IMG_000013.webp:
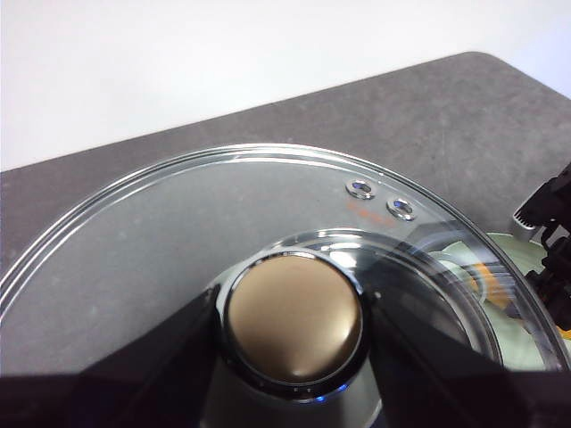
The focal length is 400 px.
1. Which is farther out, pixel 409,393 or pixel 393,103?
Pixel 393,103.
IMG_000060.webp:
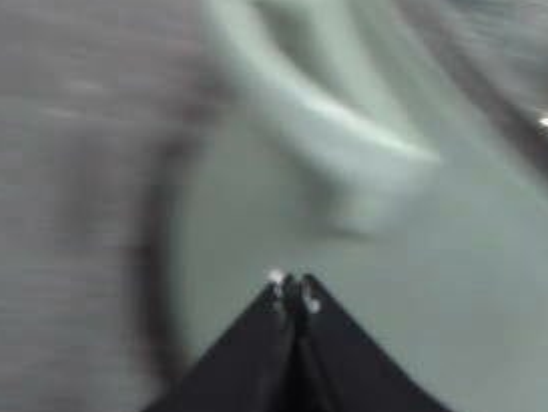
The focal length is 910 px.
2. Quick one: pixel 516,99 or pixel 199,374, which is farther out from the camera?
Pixel 516,99.
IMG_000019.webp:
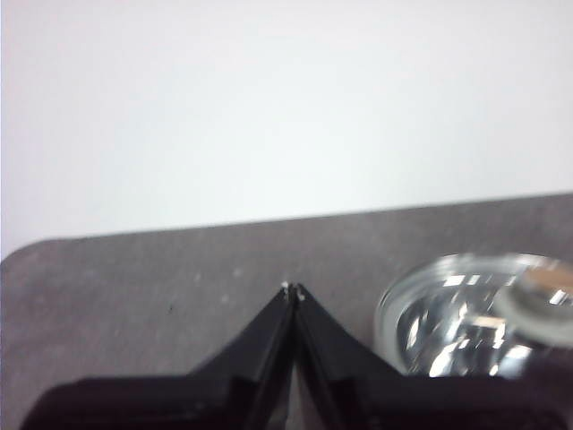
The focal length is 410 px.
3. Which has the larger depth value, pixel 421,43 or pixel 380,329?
Pixel 421,43.
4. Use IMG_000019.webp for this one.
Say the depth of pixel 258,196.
82.1 centimeters.
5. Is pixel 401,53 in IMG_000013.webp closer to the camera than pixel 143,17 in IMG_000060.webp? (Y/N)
N.
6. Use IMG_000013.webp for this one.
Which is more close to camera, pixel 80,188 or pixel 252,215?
Pixel 252,215.
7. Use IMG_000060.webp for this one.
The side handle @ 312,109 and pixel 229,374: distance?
8.7 centimeters.
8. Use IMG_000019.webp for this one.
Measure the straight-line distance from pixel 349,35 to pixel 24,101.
56.1 centimeters.
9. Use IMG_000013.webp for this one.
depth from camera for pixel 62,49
58.6 centimeters.
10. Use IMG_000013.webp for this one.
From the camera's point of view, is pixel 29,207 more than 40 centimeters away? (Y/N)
Y.
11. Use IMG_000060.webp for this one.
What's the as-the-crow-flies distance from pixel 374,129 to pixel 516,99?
2.8 centimeters.
